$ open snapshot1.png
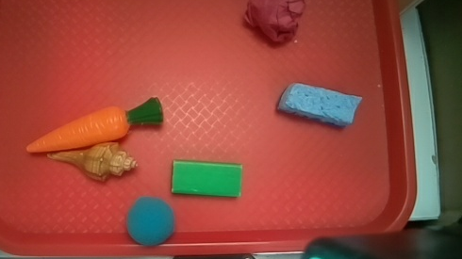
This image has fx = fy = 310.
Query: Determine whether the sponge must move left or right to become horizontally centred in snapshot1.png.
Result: left
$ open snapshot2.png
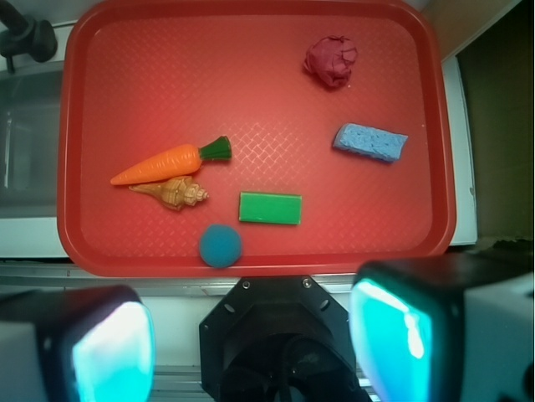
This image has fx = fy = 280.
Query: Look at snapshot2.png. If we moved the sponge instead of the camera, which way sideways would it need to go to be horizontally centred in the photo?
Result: left
